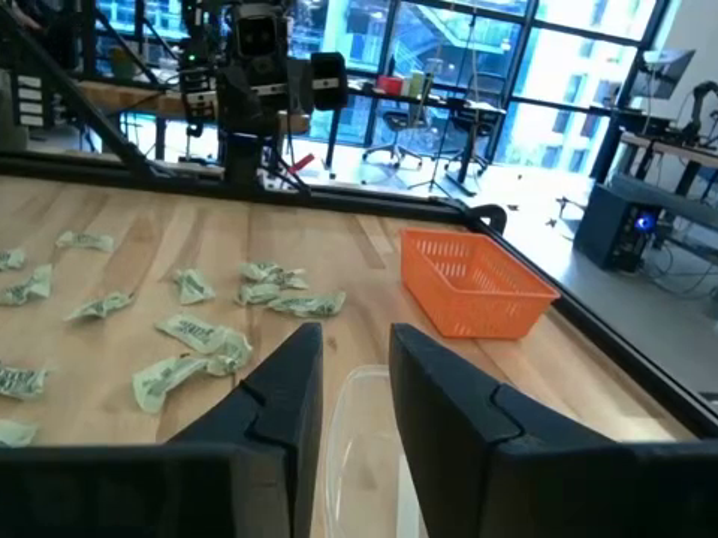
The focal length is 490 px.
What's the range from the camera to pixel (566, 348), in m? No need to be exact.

about 0.49 m

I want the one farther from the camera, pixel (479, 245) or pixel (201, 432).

pixel (479, 245)

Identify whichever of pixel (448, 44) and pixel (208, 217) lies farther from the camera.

pixel (448, 44)

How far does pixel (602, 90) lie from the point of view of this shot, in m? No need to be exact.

about 4.34 m

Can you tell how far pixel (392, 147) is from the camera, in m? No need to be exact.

about 4.16 m

